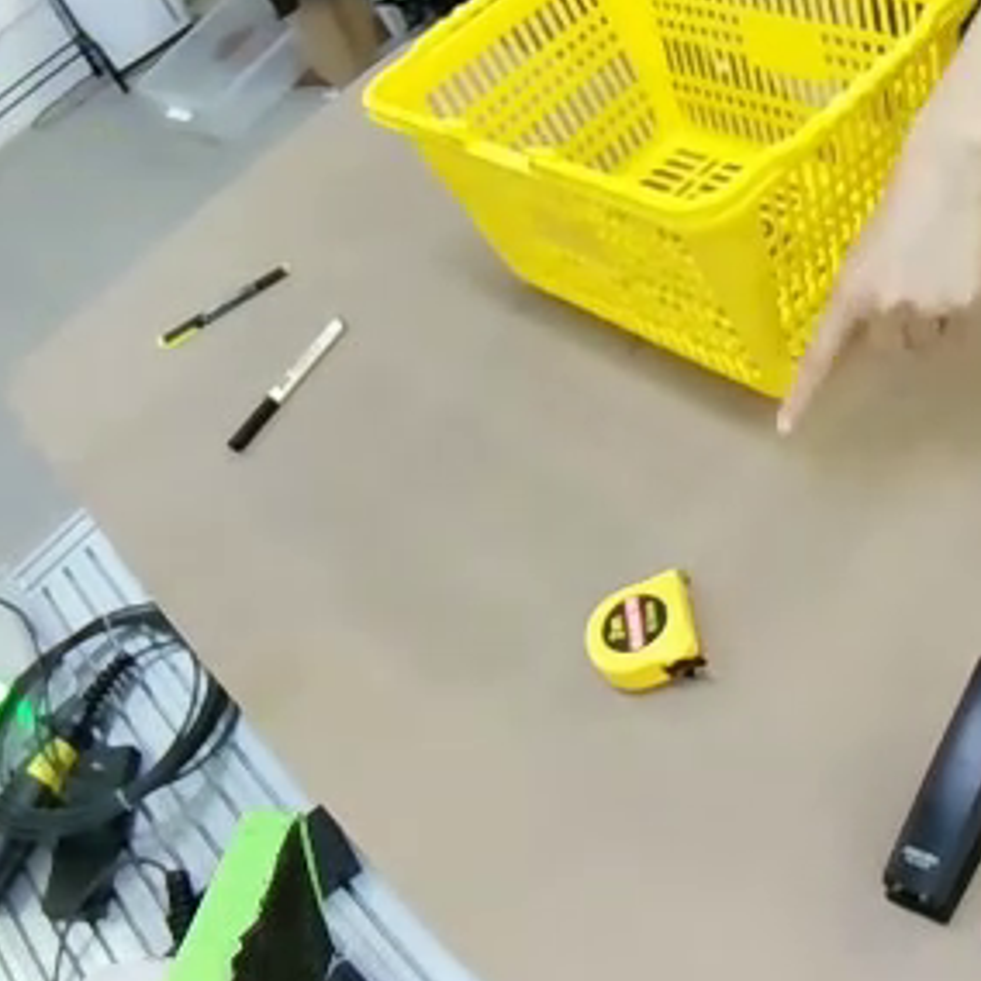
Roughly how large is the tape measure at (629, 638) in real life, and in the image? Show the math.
Real span: about 6.0 cm
Edges: (587, 653), (692, 618)
Span in the image = sqrt((692 - 587)^2 + (653 - 618)^2) = 111 px
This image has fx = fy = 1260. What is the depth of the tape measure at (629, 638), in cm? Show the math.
Depth = focal length * real span / span in the image = 1260 * 6.0 / 111 = 68.1 cm
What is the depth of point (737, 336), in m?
0.71
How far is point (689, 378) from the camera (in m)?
0.81
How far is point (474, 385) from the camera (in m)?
0.88
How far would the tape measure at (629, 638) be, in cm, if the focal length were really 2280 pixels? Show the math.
Depth = focal length * real span / span in the image = 2280 * 6.0 / 111 = 123.2 cm
